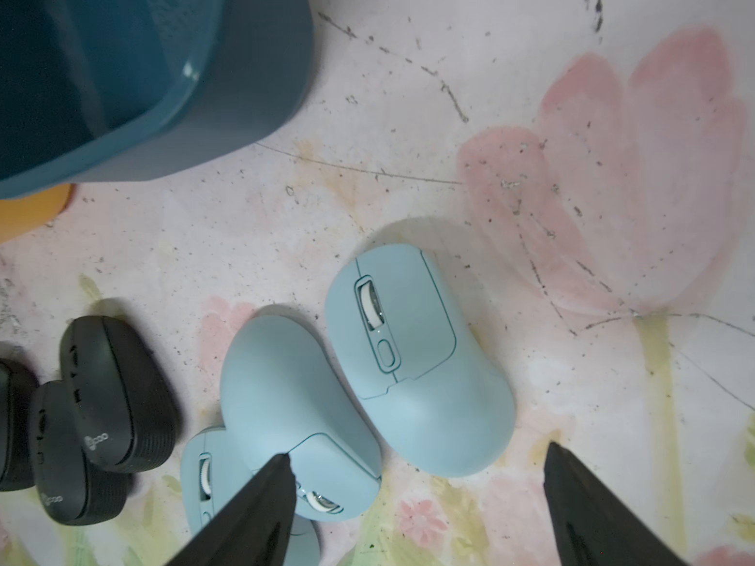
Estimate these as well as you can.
Q1. Suppose the robot is aiming for the pale blue mouse at [214, 470] but is positioned above the small black oval computer mouse at [81, 492] by mistake. To fix this, should it move right or left?
[A] left
[B] right
A1. B

Q2. Which side of the small black oval computer mouse at [81, 492], left or right from the camera's view, is nearer to the pale blue mouse at [214, 470] for a hand to reach in?
[A] right
[B] left
A2. A

